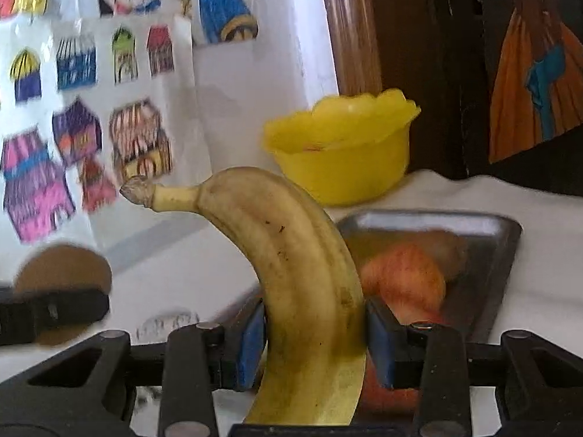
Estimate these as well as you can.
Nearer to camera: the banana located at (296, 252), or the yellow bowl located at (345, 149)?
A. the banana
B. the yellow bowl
A.

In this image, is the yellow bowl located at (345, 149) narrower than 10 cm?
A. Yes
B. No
B.

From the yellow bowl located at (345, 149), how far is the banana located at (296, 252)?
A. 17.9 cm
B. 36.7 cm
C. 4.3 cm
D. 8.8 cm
B.

